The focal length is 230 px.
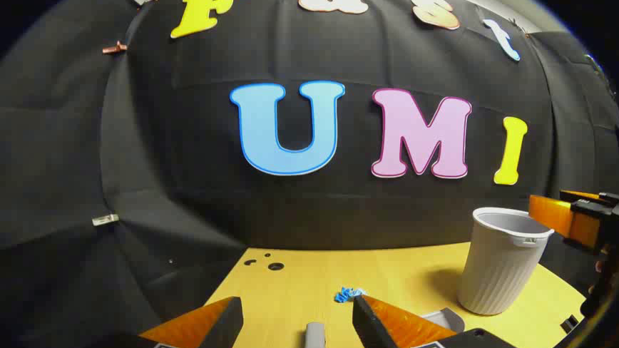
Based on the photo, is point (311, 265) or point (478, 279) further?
point (311, 265)

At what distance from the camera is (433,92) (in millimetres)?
611

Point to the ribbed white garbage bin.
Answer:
(499,260)

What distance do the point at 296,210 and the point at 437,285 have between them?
50.5 cm

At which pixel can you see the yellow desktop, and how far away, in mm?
(283, 293), 503 mm

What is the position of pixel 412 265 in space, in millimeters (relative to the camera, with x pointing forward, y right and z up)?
(631, 341, -326)

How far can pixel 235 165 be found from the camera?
2.135ft

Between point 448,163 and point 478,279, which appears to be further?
point 448,163

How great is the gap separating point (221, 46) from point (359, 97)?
0.46 meters

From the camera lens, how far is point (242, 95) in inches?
23.96

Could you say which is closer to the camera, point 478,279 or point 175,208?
point 478,279

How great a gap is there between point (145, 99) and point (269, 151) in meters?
0.46

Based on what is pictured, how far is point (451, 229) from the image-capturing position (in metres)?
0.72

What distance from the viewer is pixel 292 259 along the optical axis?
0.68m

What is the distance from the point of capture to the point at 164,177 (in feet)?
2.04

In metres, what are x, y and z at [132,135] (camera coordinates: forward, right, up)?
(0.513, -0.512, 0.147)

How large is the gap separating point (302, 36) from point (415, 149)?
518 millimetres

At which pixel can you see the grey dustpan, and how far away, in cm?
[446,319], 35.6 cm

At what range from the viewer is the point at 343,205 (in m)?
0.69

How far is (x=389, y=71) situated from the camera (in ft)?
2.01
